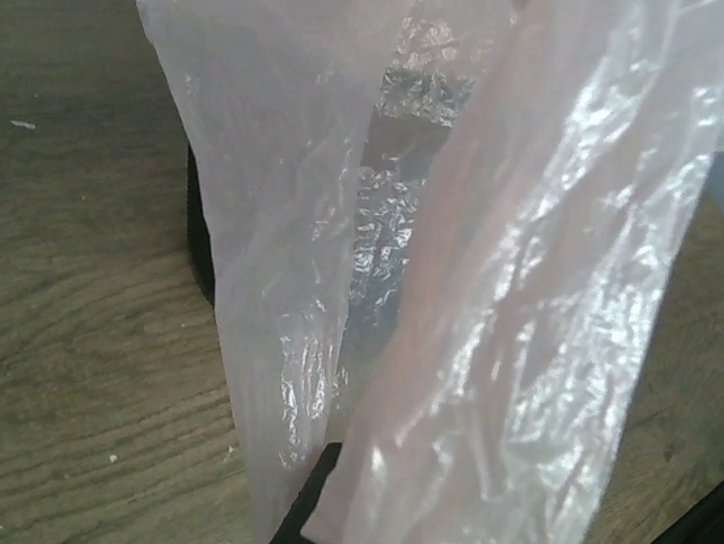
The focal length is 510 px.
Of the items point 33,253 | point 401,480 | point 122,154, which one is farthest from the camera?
point 122,154

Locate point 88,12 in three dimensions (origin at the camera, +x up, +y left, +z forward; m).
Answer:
(0.220, 0.232, 0.433)

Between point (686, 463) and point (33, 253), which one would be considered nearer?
point (33, 253)

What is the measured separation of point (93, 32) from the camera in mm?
425

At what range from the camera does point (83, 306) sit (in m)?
0.327

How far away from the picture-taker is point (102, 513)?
28.1cm

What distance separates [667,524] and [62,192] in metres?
0.535

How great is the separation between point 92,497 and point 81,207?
0.628ft

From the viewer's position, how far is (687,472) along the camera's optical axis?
44.9cm

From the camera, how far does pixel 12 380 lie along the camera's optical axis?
0.965 ft

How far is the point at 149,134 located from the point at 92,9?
13.6 cm

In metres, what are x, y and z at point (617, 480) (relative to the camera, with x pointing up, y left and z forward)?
(-0.172, -0.211, 0.417)

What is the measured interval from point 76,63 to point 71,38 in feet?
0.087

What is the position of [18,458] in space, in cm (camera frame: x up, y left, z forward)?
(-10.4, 19.1, 27.9)

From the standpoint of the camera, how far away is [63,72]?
0.398 metres

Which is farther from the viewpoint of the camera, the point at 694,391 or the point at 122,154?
the point at 694,391

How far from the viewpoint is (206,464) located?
31.2 cm

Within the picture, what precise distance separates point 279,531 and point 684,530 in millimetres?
487

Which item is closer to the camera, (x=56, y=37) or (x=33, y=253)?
(x=33, y=253)

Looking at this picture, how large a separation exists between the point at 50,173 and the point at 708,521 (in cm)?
58.7

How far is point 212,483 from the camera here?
309 mm

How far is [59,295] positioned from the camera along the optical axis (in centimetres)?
32.4

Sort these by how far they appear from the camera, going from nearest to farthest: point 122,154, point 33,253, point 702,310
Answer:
point 33,253
point 122,154
point 702,310
